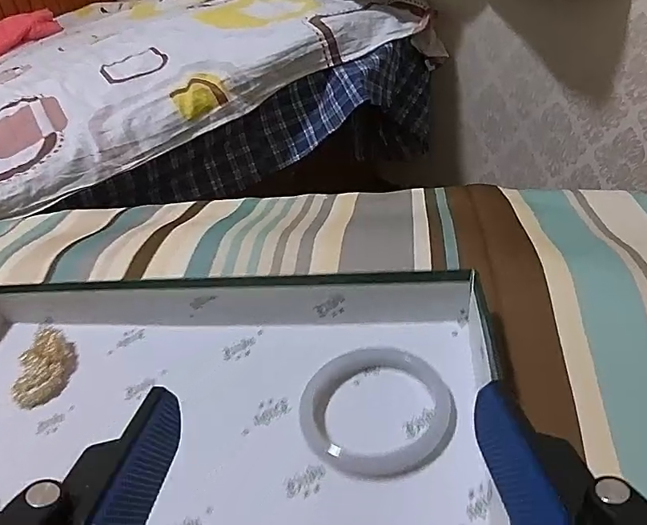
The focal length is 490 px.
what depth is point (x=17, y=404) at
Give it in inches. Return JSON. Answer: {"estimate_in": 9.7}
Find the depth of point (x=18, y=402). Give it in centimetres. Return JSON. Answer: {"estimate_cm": 24.6}
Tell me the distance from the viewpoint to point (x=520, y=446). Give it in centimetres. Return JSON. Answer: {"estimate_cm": 8.7}
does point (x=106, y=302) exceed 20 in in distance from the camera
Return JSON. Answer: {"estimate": false}
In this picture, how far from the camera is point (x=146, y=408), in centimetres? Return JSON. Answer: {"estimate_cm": 10.0}
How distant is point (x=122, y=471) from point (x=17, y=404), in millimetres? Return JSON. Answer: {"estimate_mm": 226}
